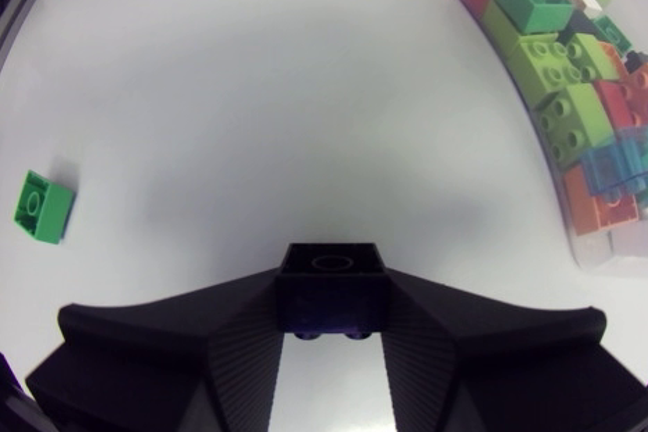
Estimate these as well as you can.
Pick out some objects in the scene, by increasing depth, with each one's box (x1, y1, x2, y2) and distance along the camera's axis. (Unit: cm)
- lime green toy brick: [536, 83, 615, 171], 10.5 cm
- orange toy brick: [563, 164, 640, 236], 10.6 cm
- green toy brick: [505, 36, 581, 108], 11.8 cm
- green toy brick: [481, 0, 558, 58], 13.9 cm

